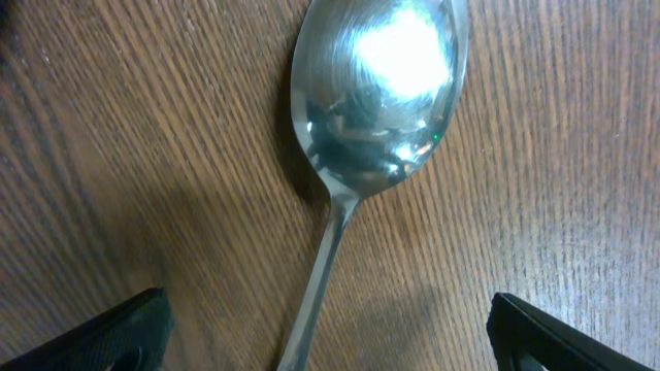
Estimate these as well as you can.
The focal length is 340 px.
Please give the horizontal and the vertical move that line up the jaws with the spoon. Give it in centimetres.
right by 1.4 cm, up by 6.7 cm
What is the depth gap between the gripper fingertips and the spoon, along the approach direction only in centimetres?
1.6 cm
